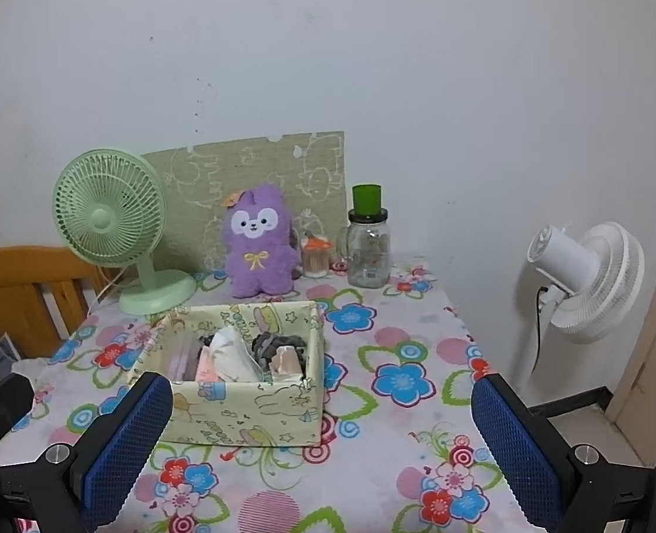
[request] Guess how far the spot at (116, 26) is from the lens. Tell me briefly.
[reply] Approximately 557 mm.
[request] What depth would a depth sensor at the camera report for the spot at (62, 308)? Tell me briefly.
[reply] It's roughly 788 mm from the lens.
[request] is the spot at (164, 147) closer than 500 mm to the camera
[reply] No
[request] For this image, determine the depth of the spot at (140, 171). Tell me briefly.
[reply] Depth: 510 mm.
[request] How much extra depth does the spot at (431, 143) have over the spot at (290, 473)? Tell me briefly.
[reply] About 391 mm further away.
[request] Please tell me the depth of the spot at (314, 518) as seen from the camera. Tell me briefly.
[reply] Around 272 mm.
[request] How far apart are the spot at (116, 26) and the spot at (62, 308) in real space, point to point? Tell me briefly.
[reply] Best guess: 726 mm.
